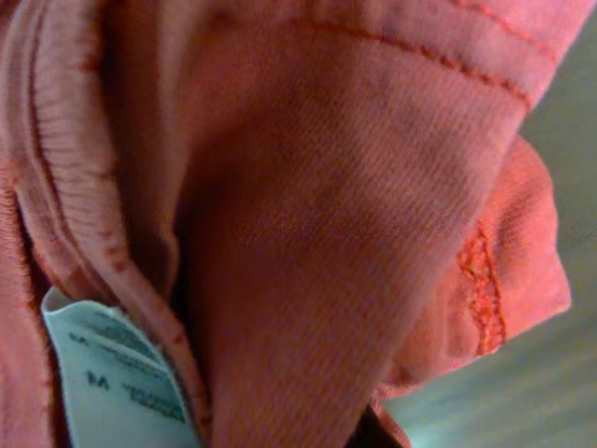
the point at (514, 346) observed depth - 115 millimeters
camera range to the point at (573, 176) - 96 millimeters
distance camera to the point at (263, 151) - 85 millimeters
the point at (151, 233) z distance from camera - 91 millimeters
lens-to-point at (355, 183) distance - 76 millimeters
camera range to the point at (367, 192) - 76 millimeters
